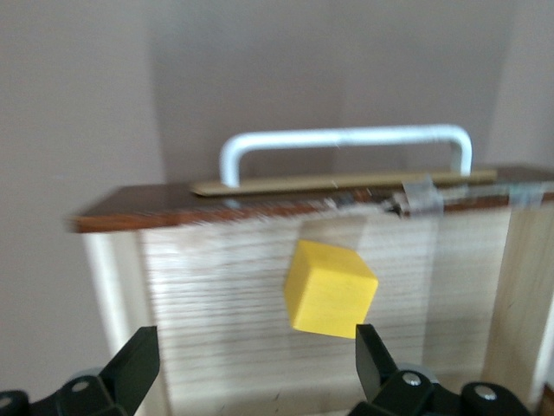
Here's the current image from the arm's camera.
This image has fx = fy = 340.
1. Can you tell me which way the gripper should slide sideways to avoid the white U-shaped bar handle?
Right
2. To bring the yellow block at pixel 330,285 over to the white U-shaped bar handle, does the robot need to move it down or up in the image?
Up
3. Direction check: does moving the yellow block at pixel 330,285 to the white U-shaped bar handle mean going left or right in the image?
Left
